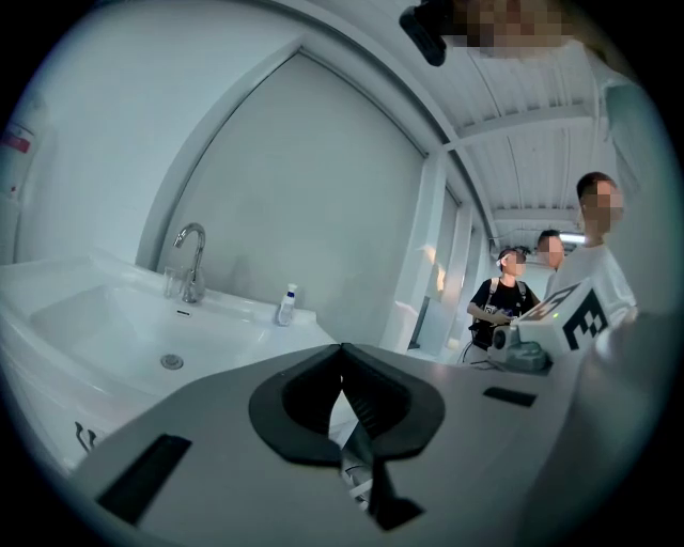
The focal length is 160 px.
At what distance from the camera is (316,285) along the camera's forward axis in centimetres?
91.0

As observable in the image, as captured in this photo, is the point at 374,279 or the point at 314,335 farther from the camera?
the point at 374,279

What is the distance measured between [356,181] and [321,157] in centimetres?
27.6

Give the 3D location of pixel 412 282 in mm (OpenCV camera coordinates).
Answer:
(583, 94, 1235)

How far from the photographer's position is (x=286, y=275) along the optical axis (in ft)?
2.667

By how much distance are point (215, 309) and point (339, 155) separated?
1053mm

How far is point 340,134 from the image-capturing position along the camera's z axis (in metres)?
0.873

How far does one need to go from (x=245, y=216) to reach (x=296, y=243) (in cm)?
28.5

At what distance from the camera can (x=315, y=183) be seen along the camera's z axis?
83.6cm

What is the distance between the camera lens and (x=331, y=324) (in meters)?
0.995

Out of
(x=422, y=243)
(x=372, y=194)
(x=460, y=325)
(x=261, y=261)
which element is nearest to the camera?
(x=261, y=261)

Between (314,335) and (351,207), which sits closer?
(314,335)

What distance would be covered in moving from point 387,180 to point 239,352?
54.09 inches

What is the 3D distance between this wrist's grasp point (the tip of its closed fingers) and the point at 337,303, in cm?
90.3

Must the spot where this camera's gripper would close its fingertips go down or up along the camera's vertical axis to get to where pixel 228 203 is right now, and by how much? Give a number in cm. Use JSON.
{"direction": "up", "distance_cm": 36.4}

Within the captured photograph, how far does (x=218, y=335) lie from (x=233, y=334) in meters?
0.047

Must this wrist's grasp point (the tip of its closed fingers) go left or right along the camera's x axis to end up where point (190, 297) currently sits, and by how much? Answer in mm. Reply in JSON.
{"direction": "left", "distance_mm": 498}

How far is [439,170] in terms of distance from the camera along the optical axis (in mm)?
1302

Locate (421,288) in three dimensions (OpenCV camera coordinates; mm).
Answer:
(680, 150, 1251)

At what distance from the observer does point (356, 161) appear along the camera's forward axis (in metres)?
0.964

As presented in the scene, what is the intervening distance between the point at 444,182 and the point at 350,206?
1178 mm

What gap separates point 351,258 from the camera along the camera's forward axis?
40.17 inches

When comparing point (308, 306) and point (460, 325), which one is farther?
point (460, 325)

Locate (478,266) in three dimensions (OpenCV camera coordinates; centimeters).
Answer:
(228.7, -7.4, 218.3)

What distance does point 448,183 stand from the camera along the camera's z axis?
1690mm

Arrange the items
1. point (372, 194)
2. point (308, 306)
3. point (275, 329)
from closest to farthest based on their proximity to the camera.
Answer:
point (275, 329), point (308, 306), point (372, 194)

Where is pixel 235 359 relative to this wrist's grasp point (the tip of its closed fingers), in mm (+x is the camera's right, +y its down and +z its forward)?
(-315, 208, 280)
